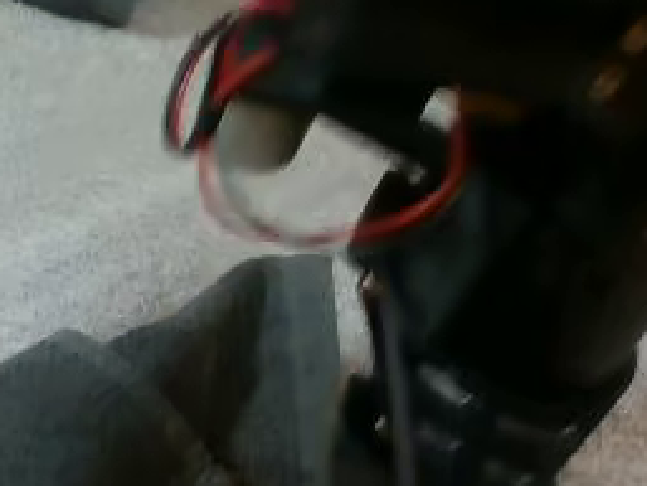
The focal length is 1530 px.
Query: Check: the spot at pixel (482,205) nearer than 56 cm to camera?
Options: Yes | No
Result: Yes
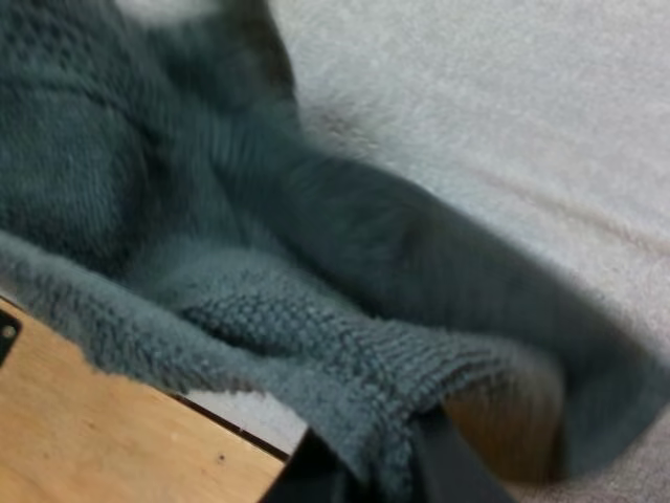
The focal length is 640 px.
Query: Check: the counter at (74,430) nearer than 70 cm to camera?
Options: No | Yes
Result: Yes
